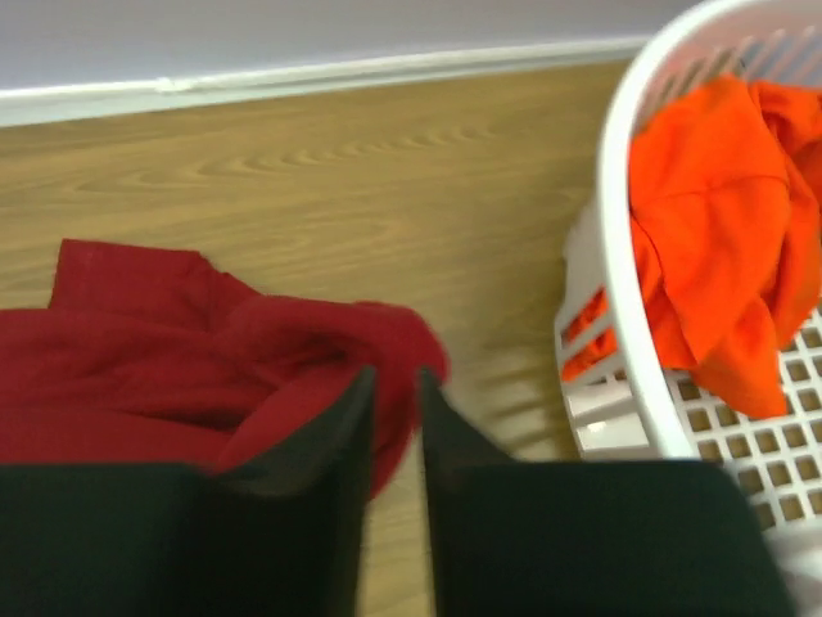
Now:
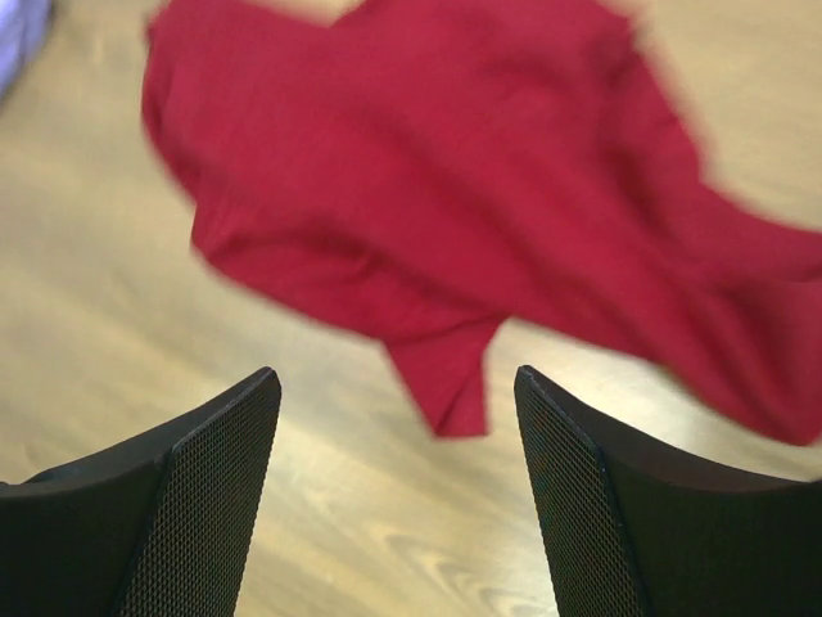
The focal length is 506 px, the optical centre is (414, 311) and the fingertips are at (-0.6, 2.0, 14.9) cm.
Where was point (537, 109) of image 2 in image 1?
[155, 372]
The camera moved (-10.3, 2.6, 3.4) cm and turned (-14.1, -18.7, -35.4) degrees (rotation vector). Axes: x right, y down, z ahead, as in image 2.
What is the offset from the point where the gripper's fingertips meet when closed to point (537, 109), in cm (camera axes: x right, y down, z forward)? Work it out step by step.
Match in image 1: (155, 372)
Lens distortion: small
Corrected for the turn = (155, 372) rotated by (14.1, 18.7, 35.4) degrees = (374, 151)
Parallax in x = 374 - 537 = -163 px
Pixels from centre = 374 - 414 = -40 px
Depth = (focal length · move right - pixels from centre · move ahead) / parallax = (506 · (-10.3) - (-40) · 3.4) / (-163) = (-5211.8 - (-136)) / (-163) = -5075.8 / (-163) = 31.1 cm
Right of the camera = (x - centre x) · depth / focal length = (537 - 414) · 31.1 / 506 = 7.6 cm
Down from the camera = (y - centre y) · depth / focal length = (109 - 311) · 31.1 / 506 = -12.4 cm
Offset = (right, down, depth) - fingertips = (7.6, -12.4, 31.1) - (-0.6, 2.0, 14.9) = (8.2, -14.4, 16.2) cm
Between the fingers? no
